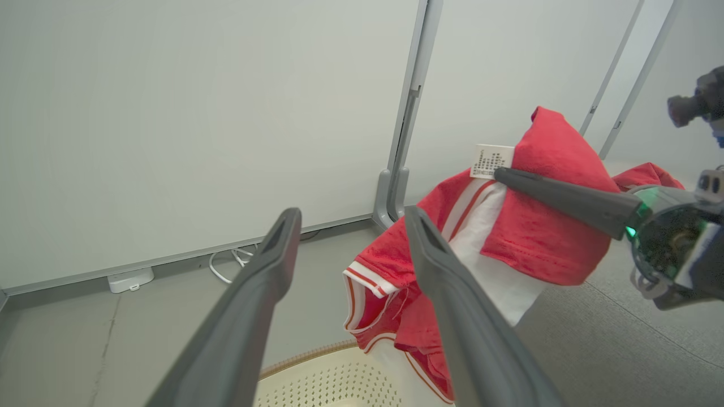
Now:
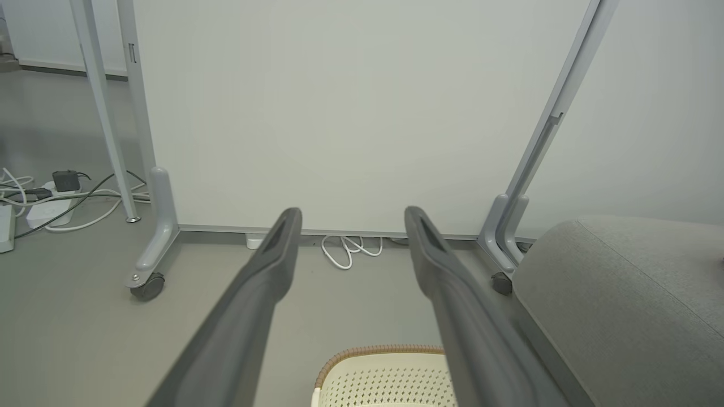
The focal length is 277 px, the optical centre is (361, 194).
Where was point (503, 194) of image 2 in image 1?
[386, 170]
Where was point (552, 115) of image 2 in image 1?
[412, 88]
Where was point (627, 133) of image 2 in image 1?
[477, 97]
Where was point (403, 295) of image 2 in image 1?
[306, 293]
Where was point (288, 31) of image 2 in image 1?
[85, 24]
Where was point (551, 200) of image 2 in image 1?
[428, 167]
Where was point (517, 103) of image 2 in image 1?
[377, 81]
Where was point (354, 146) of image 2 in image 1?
[213, 149]
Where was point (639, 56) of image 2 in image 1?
[474, 25]
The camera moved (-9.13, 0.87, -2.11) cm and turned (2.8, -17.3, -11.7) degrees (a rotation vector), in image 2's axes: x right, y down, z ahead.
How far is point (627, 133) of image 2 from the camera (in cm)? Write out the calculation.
In image 1: (477, 97)
Lens distortion: too large to triangulate
Depth: about 80.0 cm
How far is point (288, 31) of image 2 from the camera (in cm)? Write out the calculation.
In image 1: (85, 24)
Lens distortion: too large to triangulate
Depth: about 56.4 cm
